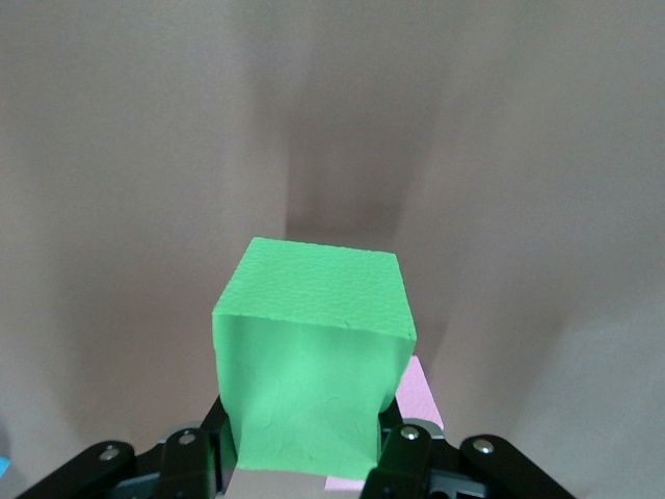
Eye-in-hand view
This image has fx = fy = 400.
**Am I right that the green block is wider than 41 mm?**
yes

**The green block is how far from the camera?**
Around 113 mm.

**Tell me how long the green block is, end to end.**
Estimated 81 mm.

